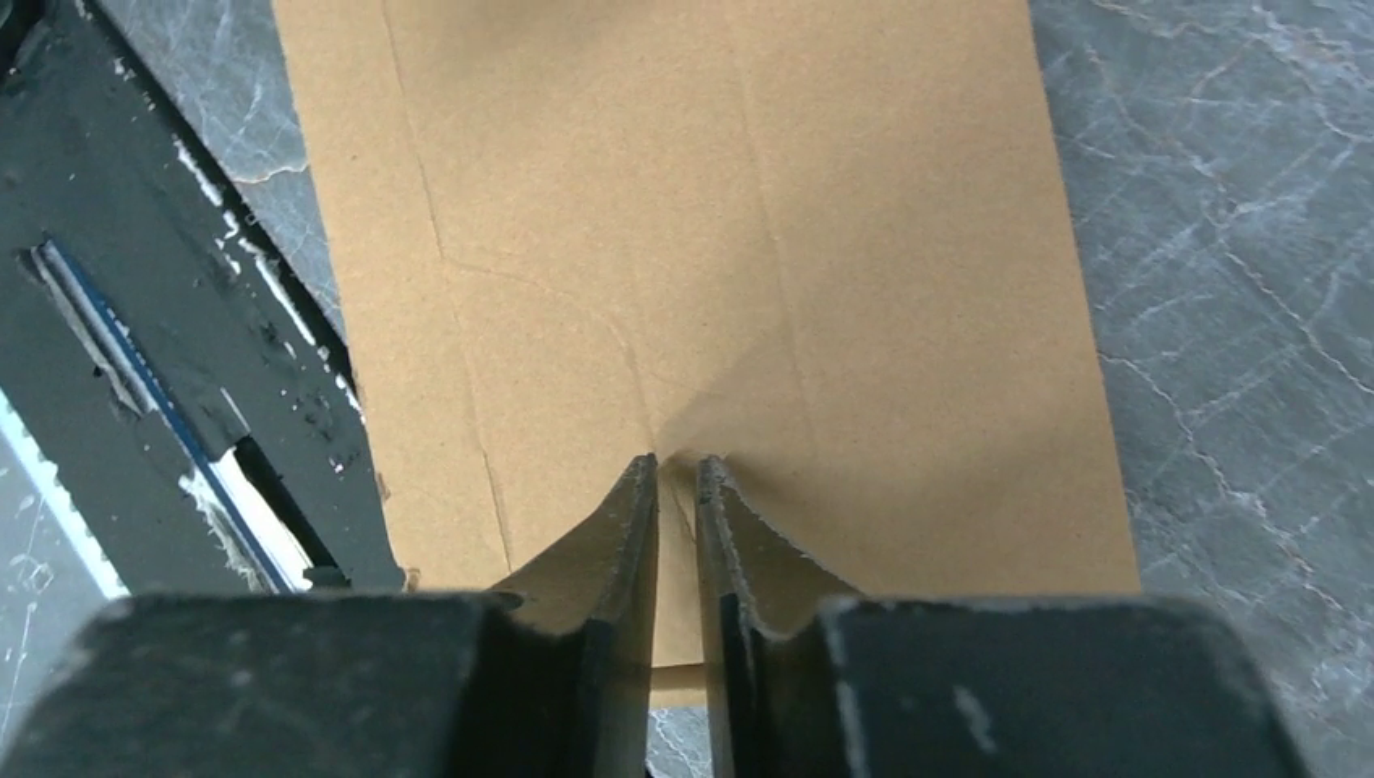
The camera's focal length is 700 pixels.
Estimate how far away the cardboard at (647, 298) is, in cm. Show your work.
True size ≈ 16.4 cm
Edge pixels: (342, 298), (1084, 298)
Apparent size = 1084 − 342 = 742 px
Depth = focal length × true size ÷ apparent size = 700 × 16.4 ÷ 742 = 15.5 cm
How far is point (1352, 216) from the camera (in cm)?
14.5
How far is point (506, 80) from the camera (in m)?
0.156
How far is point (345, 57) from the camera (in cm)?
16.6
